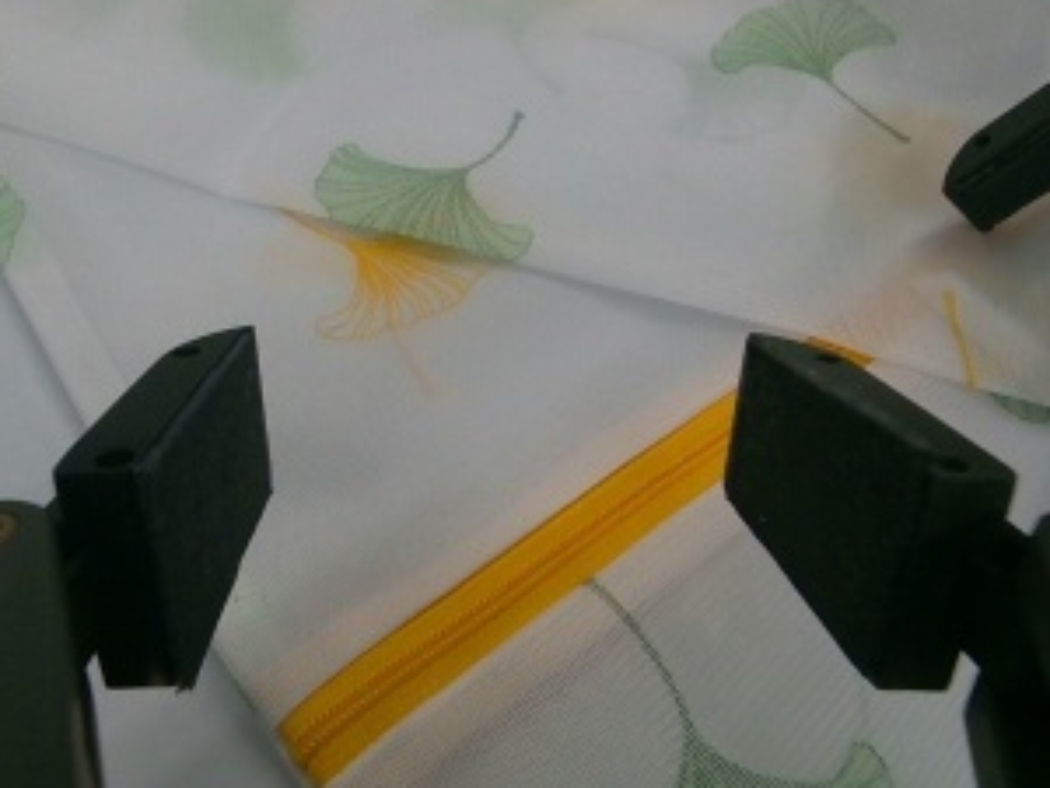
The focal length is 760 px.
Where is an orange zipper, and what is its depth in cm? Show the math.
Location: (530, 565)
Opposite edges: (498, 558), (541, 613)
Apparent span = sqrt((541 - 498)^2 + (613 - 558)^2) = 70 px
Real span ≈ 1.2 cm
Distance from the camera = focal length * real span / apparent span = 760 * 1.2 / 70 = 13.0 cm
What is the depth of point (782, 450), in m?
0.091
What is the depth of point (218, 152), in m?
0.190
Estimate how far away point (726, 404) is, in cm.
15.1
